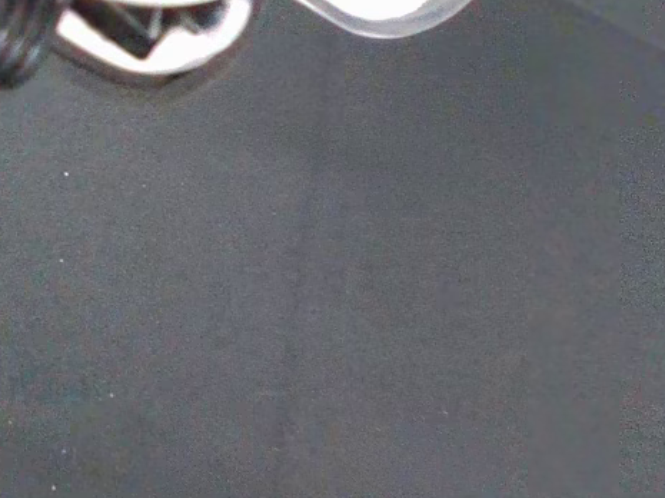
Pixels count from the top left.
Compute the depth of pixel [594, 271] in camera coordinates. Give it in inches.
16.6 inches

Checking: how far is pixel [469, 23] from pixel [268, 265] (inches)?
8.6 inches

Is pixel [293, 428] farther from the camera than pixel [509, 215], or is it the other way around?
Pixel [509, 215]

Pixel [544, 482] or pixel [469, 23], which one's closer?
Pixel [544, 482]

Next: pixel [268, 265] or pixel [631, 102], which is closer to the camera?
Pixel [268, 265]

